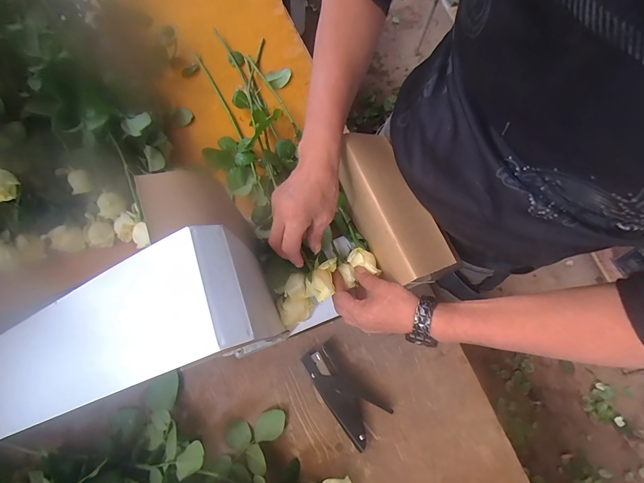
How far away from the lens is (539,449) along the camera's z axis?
1075 mm

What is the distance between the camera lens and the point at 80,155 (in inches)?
20.11

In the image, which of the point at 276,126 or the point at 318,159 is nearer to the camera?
the point at 318,159

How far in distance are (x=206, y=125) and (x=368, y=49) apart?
358mm

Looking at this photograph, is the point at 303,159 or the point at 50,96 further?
the point at 50,96

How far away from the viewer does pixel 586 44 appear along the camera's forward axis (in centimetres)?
15.9

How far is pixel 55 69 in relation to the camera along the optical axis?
0.491 meters

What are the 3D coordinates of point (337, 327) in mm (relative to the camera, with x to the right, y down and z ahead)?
(26, 144, 503)

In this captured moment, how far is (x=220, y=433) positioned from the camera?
1.486ft

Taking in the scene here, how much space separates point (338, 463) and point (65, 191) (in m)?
0.627

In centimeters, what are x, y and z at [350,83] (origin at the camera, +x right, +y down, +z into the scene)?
(3.6, -20.0, 38.0)

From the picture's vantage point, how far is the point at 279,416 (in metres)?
0.450

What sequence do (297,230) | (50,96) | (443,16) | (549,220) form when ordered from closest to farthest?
(549,220), (297,230), (50,96), (443,16)

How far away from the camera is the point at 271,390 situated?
47.2 centimetres

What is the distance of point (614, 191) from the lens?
20.3cm

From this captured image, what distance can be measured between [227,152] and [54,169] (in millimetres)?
284

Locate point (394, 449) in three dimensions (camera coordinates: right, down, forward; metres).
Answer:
(0.109, 0.313, 0.453)

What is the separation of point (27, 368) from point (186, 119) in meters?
0.464

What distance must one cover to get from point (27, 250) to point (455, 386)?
71.6 centimetres

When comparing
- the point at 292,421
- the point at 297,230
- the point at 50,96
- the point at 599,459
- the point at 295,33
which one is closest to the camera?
the point at 297,230

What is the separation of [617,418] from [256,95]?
5.303 ft

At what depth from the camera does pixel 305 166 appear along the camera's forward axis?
1.259 feet
